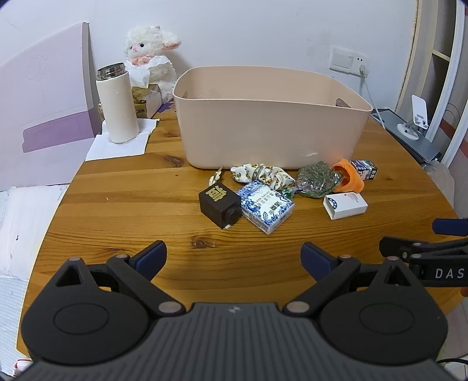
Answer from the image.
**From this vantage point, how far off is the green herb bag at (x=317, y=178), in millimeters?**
288 mm, roughly.

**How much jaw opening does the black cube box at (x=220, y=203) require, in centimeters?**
It measures about 5.3 cm.

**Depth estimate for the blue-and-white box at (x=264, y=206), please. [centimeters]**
The blue-and-white box at (x=264, y=206) sits about 24.9 cm away.

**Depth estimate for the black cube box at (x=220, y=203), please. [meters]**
Around 0.239 m.

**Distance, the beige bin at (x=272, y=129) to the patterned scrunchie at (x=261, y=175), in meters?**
~0.061 m

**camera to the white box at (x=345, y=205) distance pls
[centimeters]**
Estimated at 26.4 cm.

